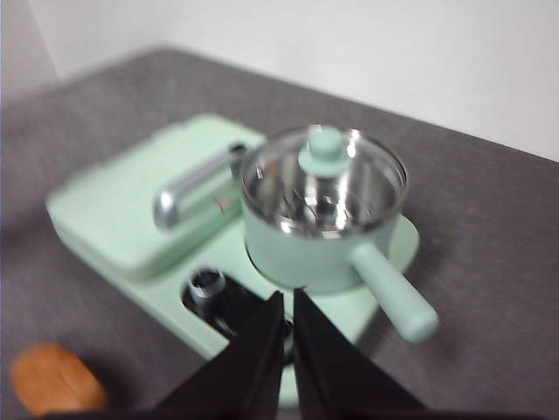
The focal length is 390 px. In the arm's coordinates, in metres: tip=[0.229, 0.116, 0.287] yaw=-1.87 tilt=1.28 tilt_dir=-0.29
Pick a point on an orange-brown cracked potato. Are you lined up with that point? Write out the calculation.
Orange-brown cracked potato: pixel (51, 380)
Going straight down, the gripper lands: below the picture
Offset right in the picture ≈ -0.201 m
Offset up in the picture ≈ 0.091 m
Picture right, in the arm's axes = (cos(yaw), sin(yaw)) = (cos(-1.87), sin(-1.87)) = (-0.295, -0.956)
Picture up, in the arm's axes = (-sin(yaw), cos(yaw)) = (0.956, -0.295)
Move = offset right × picture right + offset up × picture up = -0.201 × (-0.295, -0.956) + 0.091 × (0.956, -0.295) = (0.146, 0.165) m
Target = tip + move = (0.229, 0.116) + (0.146, 0.165) = (0.375, 0.281) m
Length of the move = √(0.146² + 0.165²) = 0.220 m
Lined up (within 0.02 m)? 0.220 ≥ 0.02, so no
